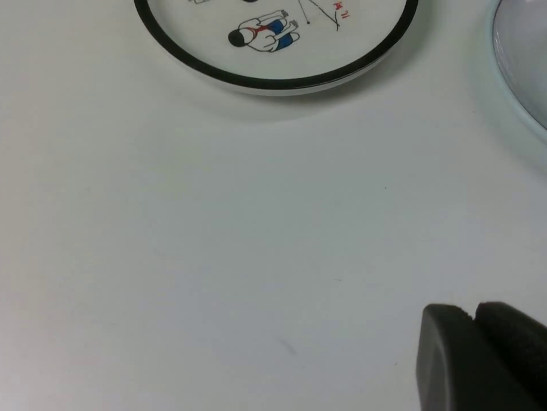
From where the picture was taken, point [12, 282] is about 273 mm away.
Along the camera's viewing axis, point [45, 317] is 266 mm out.
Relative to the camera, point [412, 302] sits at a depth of 274 mm.
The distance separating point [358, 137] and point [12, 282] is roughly 213 mm.
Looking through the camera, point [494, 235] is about 292 mm away.
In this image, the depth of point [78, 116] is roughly 318 mm.
